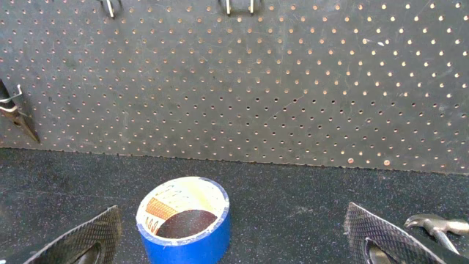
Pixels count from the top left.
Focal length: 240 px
Q: Turning the picture 90 degrees clockwise into portrait, which half would hold the hammer at 436,226, the bottom or top?
A: bottom B: top
A: A: bottom
Q: If a divider were set up midway between the blue tape roll at 184,221 and the hammer at 436,226, which compartment would the blue tape roll at 184,221 end up in, from the camera's view: right or left?
A: right B: left
A: B: left
